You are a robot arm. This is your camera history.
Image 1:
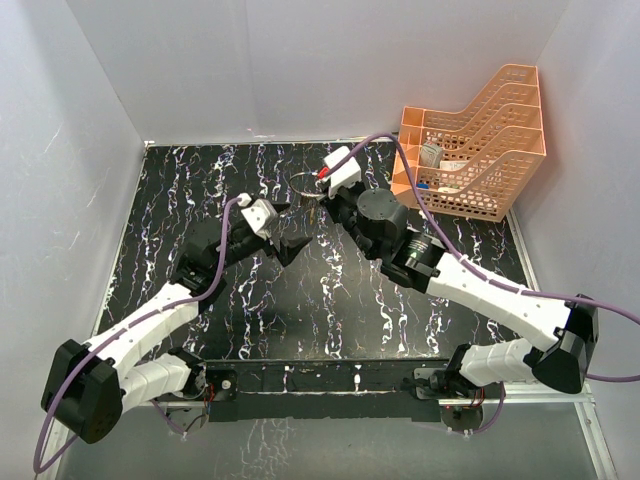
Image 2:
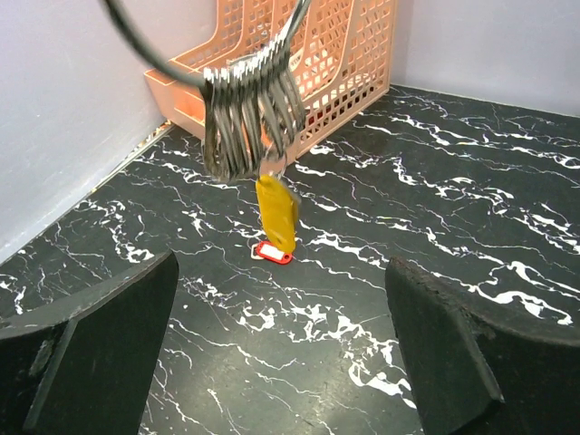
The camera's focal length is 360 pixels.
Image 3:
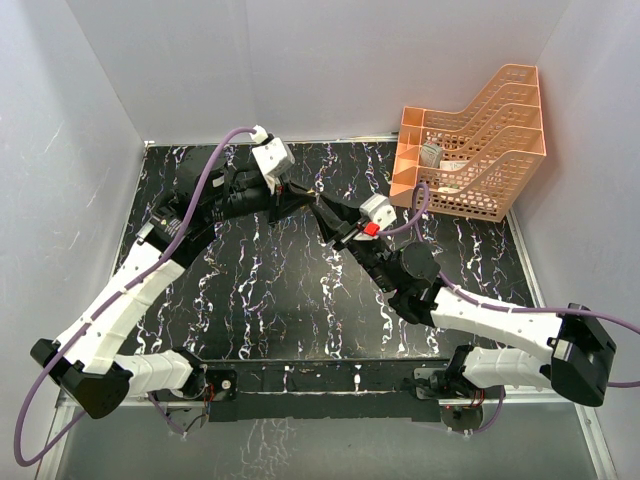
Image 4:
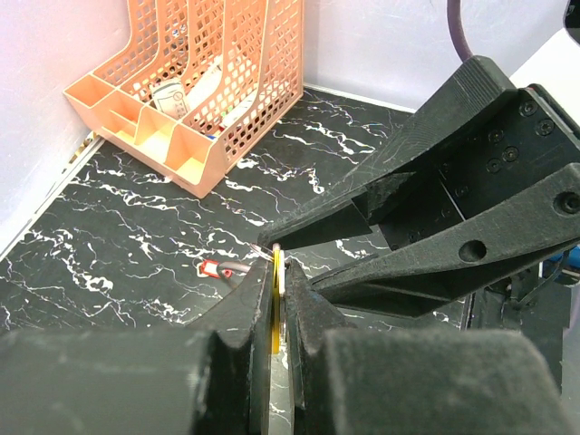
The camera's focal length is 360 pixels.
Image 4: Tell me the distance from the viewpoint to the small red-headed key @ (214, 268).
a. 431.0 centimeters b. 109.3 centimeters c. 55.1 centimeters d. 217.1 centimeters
c.
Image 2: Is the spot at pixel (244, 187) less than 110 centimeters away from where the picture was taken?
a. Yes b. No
a.
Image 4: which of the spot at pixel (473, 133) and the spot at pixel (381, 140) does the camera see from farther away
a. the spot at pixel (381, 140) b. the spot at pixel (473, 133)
a.
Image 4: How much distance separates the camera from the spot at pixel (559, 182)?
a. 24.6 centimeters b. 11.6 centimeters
b.
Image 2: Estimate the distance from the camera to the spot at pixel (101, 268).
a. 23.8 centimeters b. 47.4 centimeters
b.
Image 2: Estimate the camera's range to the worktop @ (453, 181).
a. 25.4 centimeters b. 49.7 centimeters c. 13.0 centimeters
b.
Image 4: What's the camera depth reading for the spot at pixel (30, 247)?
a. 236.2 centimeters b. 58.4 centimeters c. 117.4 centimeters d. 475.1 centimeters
b.
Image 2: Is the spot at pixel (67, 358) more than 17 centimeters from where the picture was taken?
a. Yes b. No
b.
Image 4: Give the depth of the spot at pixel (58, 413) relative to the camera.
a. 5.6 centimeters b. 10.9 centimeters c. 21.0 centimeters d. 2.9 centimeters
d.
